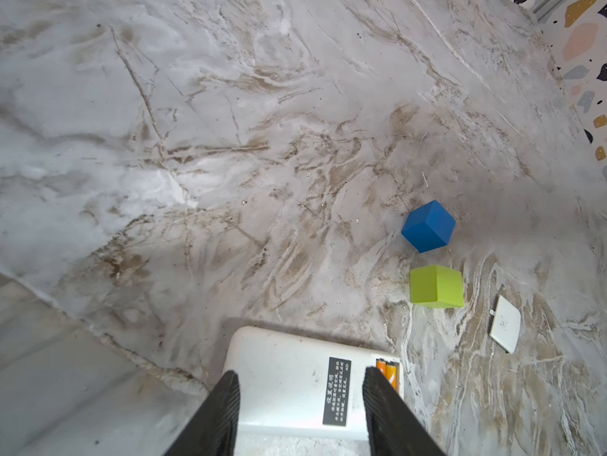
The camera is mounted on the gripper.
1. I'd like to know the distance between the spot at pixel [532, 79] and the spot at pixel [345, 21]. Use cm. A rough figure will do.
41
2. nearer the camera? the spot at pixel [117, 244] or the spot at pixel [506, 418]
spot at pixel [117, 244]
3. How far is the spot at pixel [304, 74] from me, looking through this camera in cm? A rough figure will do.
26
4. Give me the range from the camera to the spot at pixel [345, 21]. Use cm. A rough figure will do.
32
